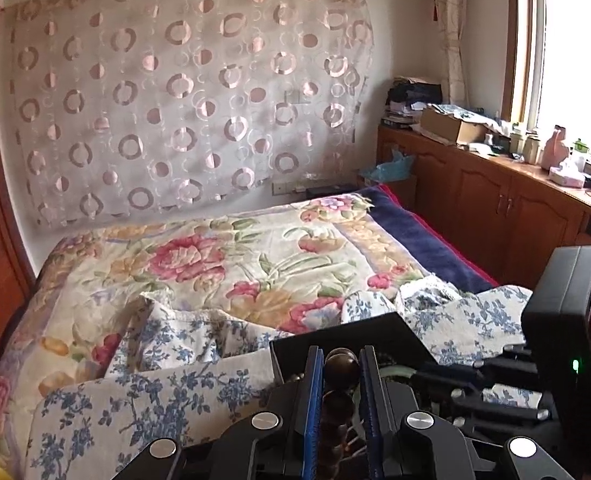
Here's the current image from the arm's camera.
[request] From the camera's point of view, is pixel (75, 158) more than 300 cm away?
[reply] nope
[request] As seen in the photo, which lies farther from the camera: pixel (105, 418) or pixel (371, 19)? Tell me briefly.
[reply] Probably pixel (371, 19).
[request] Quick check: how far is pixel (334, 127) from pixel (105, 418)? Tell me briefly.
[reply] About 206 cm, straight-line.
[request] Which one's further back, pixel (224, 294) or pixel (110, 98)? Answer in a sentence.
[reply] Pixel (110, 98) is farther.
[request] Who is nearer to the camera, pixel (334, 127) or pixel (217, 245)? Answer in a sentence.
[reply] That would be pixel (217, 245).
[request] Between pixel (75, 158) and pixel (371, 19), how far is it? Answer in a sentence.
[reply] I get 202 cm.
